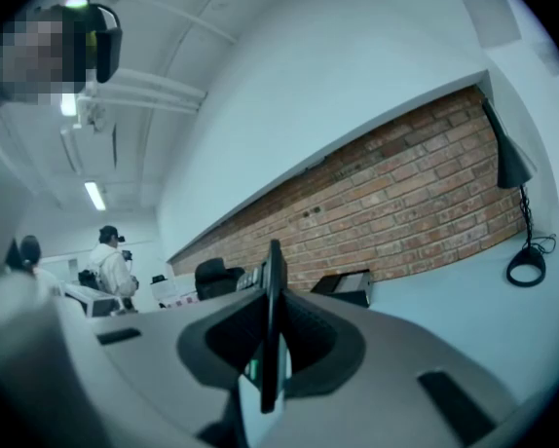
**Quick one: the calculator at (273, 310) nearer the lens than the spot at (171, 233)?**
yes

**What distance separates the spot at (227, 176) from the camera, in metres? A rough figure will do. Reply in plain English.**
The estimated depth of the spot at (227, 176) from the camera is 0.98 m.

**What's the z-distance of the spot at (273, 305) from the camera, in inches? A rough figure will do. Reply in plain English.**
Along the camera's viewing axis, the spot at (273, 305) is 4 in out.

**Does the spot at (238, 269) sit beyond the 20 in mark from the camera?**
yes

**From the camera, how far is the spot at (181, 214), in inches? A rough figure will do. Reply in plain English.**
The estimated depth of the spot at (181, 214) from the camera is 67 in.

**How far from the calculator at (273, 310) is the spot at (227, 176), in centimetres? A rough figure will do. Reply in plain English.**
Measured point to point, the spot at (227, 176) and the calculator at (273, 310) are 104 cm apart.

